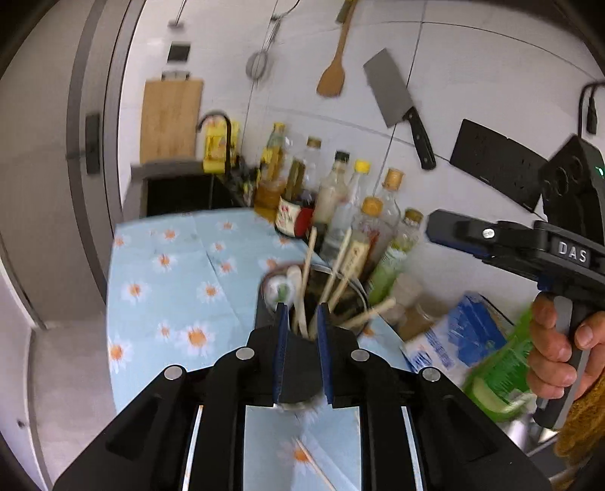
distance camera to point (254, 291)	42.4cm
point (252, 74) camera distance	72.2cm
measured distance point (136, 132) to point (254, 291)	88.6cm
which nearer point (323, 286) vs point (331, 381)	point (331, 381)
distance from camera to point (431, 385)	5.9cm
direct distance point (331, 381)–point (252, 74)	102.4cm
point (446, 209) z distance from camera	35.5cm
